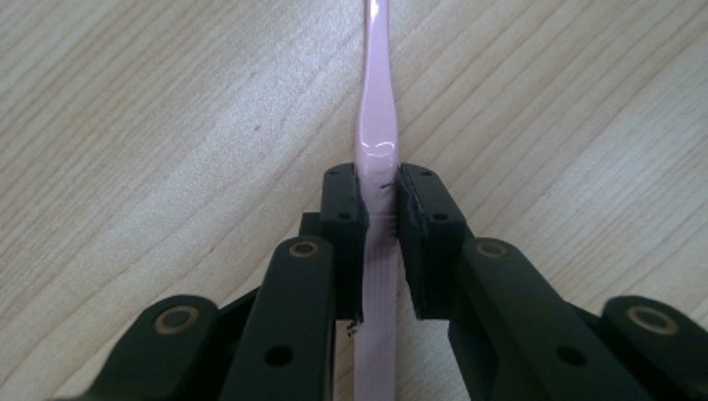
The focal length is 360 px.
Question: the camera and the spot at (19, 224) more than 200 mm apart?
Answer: No.

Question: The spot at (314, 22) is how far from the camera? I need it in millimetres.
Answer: Roughly 107 mm.

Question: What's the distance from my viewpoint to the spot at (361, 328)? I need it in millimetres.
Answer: Roughly 101 mm.

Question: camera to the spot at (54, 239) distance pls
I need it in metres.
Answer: Roughly 0.110 m.

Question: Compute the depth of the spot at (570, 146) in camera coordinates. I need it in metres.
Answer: Roughly 0.115 m.

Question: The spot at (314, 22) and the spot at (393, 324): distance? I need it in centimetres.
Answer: Roughly 9.0 cm.

